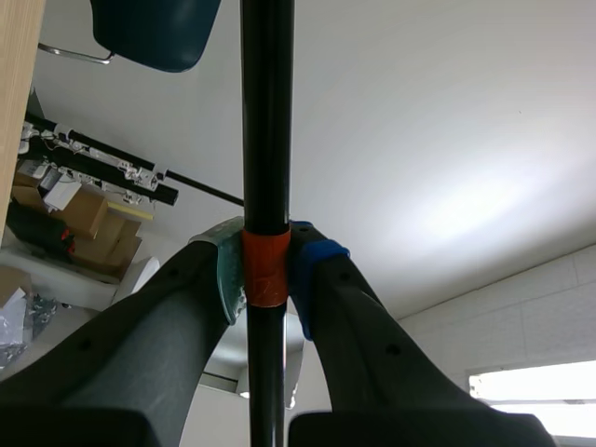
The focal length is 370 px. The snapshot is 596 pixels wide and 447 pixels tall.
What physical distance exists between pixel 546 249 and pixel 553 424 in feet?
2.24

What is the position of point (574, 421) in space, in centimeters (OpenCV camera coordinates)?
(94.1, 69.7, 125.3)

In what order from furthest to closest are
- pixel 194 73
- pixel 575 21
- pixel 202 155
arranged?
pixel 202 155 > pixel 194 73 > pixel 575 21

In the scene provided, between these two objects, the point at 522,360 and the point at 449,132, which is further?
the point at 522,360

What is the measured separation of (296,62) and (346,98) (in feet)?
0.64

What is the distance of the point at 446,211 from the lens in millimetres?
1516

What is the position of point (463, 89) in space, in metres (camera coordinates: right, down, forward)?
(0.471, -0.389, 1.069)

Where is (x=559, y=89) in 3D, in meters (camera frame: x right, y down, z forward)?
(0.716, -0.370, 1.008)

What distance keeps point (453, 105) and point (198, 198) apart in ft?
3.98

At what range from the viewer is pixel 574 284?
4.800 ft

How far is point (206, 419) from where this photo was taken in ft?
6.45

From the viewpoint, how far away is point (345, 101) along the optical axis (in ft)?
3.91

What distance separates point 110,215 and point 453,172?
1.77 metres

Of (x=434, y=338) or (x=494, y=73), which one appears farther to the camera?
(x=434, y=338)

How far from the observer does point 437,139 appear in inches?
48.44

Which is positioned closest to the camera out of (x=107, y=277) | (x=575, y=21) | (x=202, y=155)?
(x=575, y=21)

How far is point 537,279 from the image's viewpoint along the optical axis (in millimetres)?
1628

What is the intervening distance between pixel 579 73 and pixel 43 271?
218.3 centimetres

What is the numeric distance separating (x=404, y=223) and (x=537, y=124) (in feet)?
2.21

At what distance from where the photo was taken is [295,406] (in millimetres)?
2111

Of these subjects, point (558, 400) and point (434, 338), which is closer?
point (558, 400)

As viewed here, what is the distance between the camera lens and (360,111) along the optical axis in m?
1.21

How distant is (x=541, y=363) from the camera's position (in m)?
1.45
